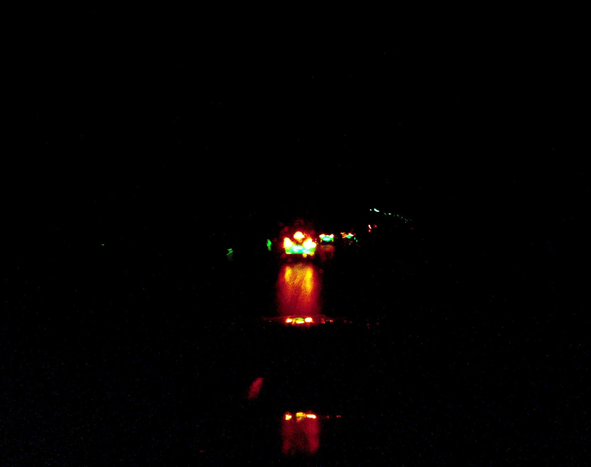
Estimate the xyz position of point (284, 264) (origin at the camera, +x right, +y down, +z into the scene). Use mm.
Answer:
(-787, 1659, 11614)

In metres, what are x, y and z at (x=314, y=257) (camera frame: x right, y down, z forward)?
(0.85, 1.43, 12.56)

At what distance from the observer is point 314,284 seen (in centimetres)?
669

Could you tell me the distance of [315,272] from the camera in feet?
28.0

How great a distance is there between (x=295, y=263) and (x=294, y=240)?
50.1 inches

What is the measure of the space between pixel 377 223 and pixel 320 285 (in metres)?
14.6

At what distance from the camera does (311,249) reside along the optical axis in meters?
12.1

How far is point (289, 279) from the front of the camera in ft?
23.4

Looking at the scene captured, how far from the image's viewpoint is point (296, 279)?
721 centimetres

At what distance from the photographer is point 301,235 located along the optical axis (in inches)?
483

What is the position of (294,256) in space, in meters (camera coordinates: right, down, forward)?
(-0.31, 1.28, 11.90)

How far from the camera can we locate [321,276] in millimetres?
7740

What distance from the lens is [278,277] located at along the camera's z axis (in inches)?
295

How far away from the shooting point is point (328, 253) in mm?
15783
